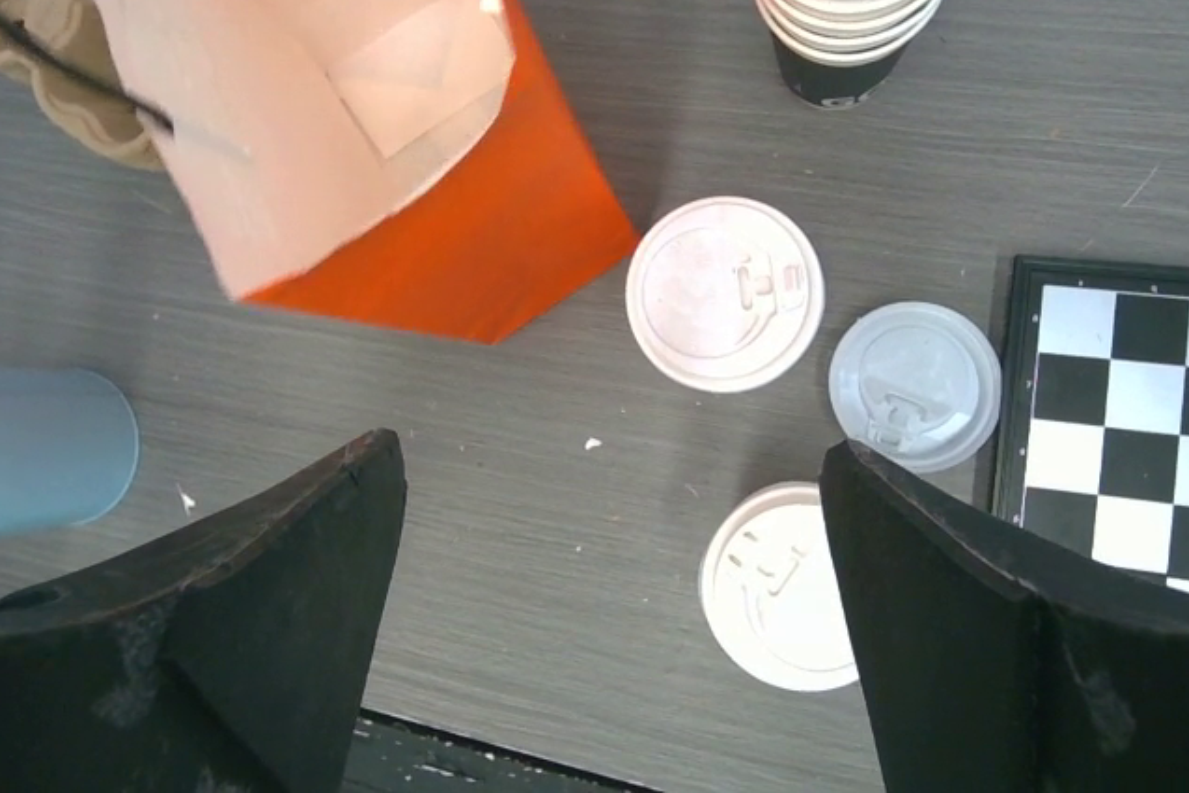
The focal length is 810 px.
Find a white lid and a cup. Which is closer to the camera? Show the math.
White lid: at (727, 275), depth ≈ 36.1 cm
Cup: at (12, 439), depth ≈ 45.8 cm
Depths: 36.1 < 45.8
Closer: white lid
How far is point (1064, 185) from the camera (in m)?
0.447
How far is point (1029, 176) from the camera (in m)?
0.450
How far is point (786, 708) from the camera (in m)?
0.459
